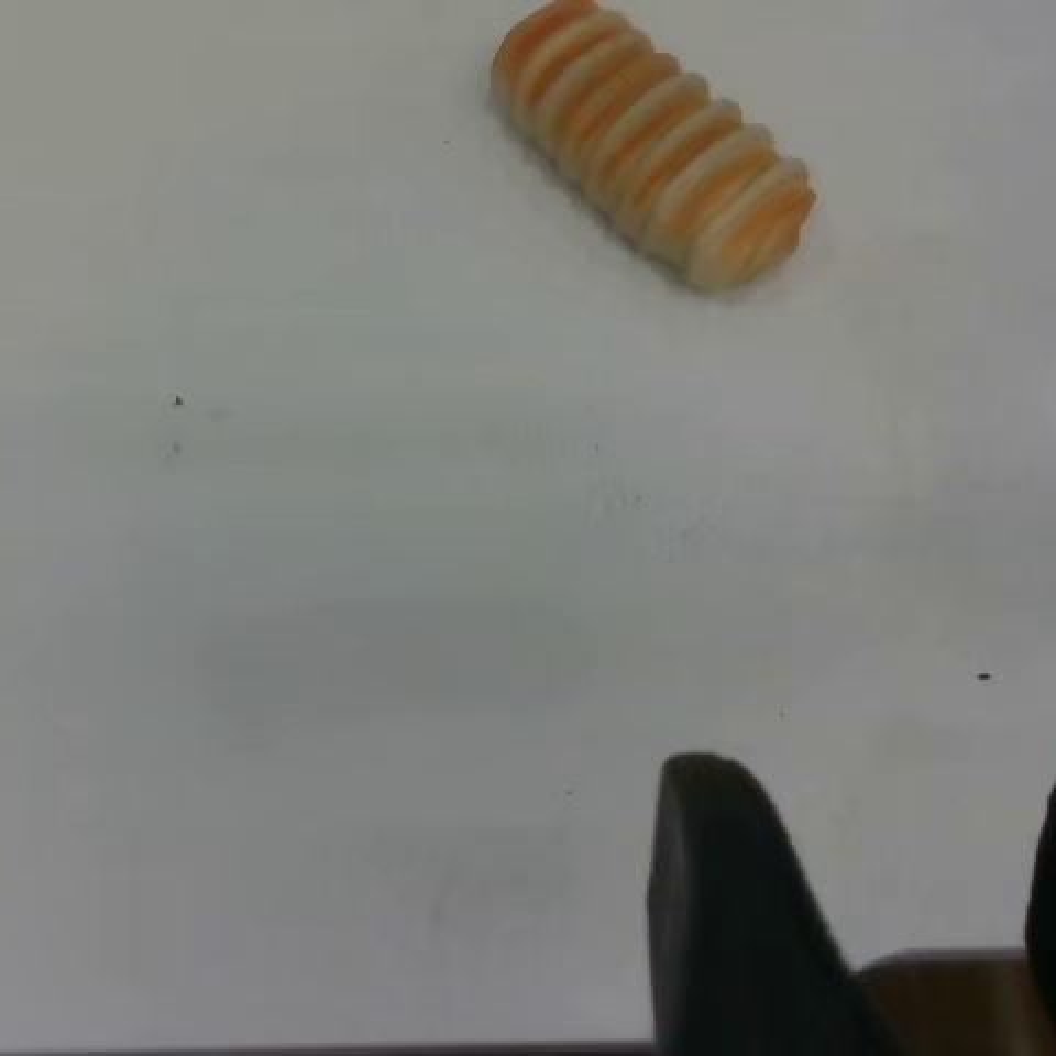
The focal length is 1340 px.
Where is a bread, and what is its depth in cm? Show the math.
Pixel: (694, 185)
Edge pixels: (599, 207), (701, 80)
Size in the image = sqrt((701 - 599)^2 + (207 - 80)^2) = 163 px
Real size ≈ 6.0 cm
Distance = focal length * real size / size in the image = 1340 * 6.0 / 163 = 49.3 cm
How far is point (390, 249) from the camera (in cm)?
53.5
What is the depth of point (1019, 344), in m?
0.51
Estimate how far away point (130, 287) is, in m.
0.53
